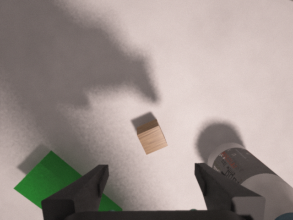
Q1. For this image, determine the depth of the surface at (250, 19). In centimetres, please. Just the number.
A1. 21.2

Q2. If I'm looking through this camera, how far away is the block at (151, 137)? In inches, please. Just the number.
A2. 8.4

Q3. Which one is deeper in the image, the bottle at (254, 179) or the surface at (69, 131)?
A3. surface at (69, 131)

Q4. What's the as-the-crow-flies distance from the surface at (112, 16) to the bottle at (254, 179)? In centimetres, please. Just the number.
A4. 20.9

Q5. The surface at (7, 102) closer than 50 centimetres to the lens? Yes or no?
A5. yes

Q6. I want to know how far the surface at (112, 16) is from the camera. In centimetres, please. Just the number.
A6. 20.5

